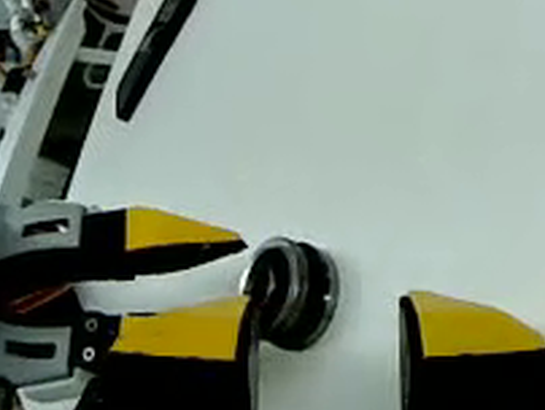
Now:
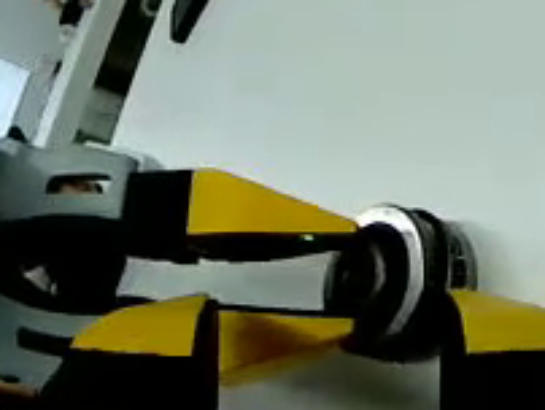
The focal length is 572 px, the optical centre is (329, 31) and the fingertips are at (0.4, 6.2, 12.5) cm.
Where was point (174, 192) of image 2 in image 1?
[114, 227]
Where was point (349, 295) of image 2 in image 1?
[252, 297]
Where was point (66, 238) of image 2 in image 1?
[39, 269]
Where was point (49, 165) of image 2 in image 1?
[23, 217]
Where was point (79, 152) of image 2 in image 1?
[43, 206]
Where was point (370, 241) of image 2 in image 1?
[266, 261]
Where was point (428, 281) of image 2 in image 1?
[303, 291]
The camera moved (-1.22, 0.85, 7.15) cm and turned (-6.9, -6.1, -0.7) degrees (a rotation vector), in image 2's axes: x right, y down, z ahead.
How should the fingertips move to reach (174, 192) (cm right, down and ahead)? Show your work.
Same point in image 1: (114, 227)
Lens distortion: too large to triangulate
Depth by eye ≈ 15.5 cm
Right of the camera ≈ -4.5 cm
Down from the camera ≈ 4.6 cm
Offset = (right, down, depth) - fingertips = (-4.5, 4.6, 15.5) - (0.4, 6.2, 12.5) = (-4.9, -1.6, 3.0) cm
Between the fingers? no
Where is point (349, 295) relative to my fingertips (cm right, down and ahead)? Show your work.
Same point in image 1: (252, 297)
Lens distortion: too large to triangulate
Depth by eye ≈ 13.7 cm
Right of the camera ≈ 0.5 cm
Down from the camera ≈ 6.8 cm
Offset = (right, down, depth) - fingertips = (0.5, 6.8, 13.7) - (0.4, 6.2, 12.5) = (0.1, 0.6, 1.2) cm
Between the fingers? maybe
